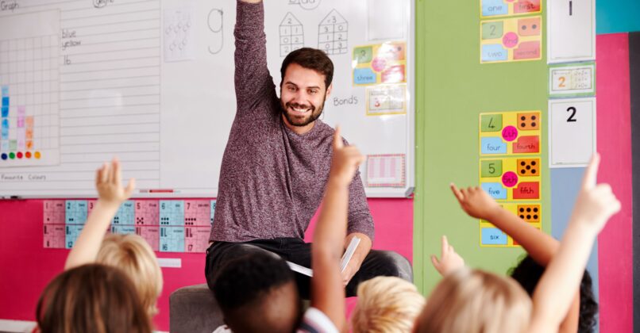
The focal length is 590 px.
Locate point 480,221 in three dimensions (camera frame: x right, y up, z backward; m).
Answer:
(0.71, -0.24, -2.59)

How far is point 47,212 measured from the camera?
341cm

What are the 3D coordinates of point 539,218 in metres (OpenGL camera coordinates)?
(0.94, -0.22, -2.51)

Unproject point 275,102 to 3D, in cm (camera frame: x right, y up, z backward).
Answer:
(-16, 23, -215)

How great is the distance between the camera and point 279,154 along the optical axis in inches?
83.8

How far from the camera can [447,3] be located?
2678 millimetres

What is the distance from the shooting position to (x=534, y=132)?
2512 mm

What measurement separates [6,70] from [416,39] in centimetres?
246

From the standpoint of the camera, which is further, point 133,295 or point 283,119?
point 283,119

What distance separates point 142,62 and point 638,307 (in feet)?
8.72

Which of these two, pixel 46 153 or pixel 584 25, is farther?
pixel 46 153

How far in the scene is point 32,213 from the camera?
3455mm

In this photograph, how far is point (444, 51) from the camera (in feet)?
8.75

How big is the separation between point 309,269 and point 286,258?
14cm

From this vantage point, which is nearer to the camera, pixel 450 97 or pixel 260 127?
pixel 260 127

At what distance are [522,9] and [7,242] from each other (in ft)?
10.3

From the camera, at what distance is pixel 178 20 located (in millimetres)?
3123

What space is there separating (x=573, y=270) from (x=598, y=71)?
1.77 m

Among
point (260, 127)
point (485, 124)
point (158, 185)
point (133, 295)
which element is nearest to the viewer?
point (133, 295)

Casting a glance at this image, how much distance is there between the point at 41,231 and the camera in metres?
3.43

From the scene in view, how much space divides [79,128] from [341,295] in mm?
2653

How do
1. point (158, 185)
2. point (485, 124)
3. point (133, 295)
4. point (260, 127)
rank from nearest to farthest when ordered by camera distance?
point (133, 295)
point (260, 127)
point (485, 124)
point (158, 185)

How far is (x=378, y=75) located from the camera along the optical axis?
2713 millimetres
